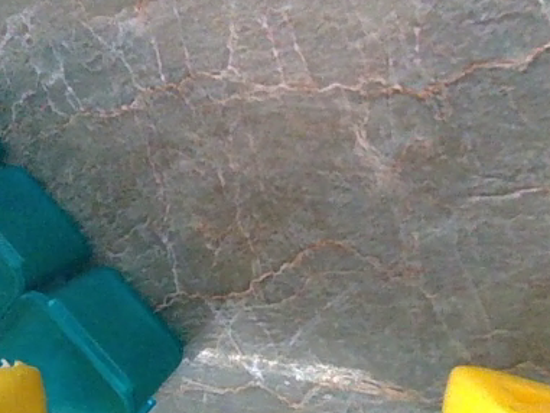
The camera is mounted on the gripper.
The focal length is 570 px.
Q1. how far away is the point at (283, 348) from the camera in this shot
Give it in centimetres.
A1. around 10.8 cm

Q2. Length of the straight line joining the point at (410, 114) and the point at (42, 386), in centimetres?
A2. around 7.5 cm

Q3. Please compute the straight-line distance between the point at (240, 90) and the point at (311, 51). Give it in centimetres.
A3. around 1.4 cm

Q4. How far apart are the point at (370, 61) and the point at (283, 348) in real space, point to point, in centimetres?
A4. around 5.5 cm

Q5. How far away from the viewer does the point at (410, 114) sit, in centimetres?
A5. around 9.2 cm

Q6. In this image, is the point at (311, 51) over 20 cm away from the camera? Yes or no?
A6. no

